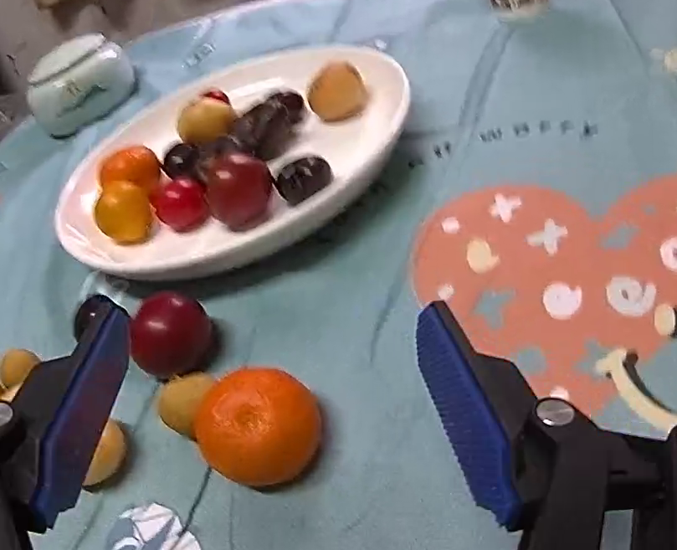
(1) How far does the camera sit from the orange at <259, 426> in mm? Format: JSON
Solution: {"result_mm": 169}
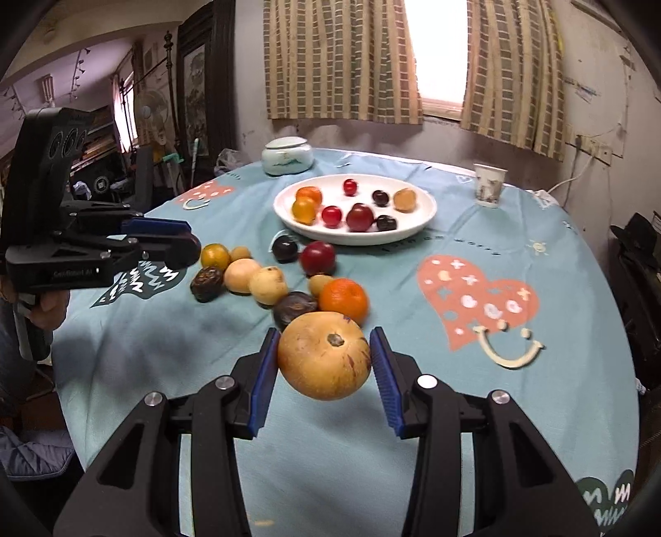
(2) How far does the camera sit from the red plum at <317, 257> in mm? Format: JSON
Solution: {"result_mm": 269}
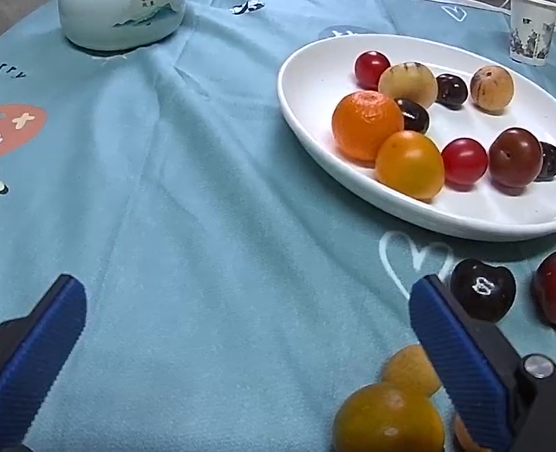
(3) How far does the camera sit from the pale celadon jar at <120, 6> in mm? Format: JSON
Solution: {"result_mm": 327}
